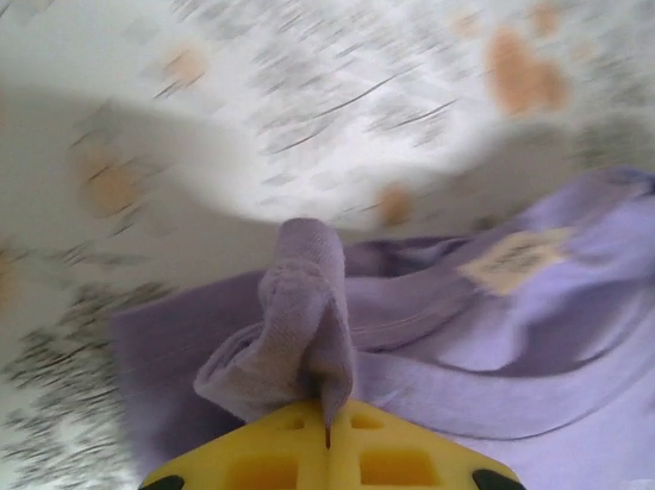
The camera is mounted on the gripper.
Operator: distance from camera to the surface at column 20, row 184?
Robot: roughly 0.106 metres
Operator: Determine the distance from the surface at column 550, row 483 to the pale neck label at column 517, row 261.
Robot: roughly 0.078 metres
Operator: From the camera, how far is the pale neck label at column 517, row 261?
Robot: roughly 0.164 metres
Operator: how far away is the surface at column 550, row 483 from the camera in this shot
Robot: roughly 0.160 metres
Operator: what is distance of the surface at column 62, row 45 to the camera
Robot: roughly 0.113 metres
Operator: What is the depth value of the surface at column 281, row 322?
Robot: roughly 0.087 metres
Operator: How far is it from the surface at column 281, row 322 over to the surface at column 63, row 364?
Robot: roughly 0.061 metres
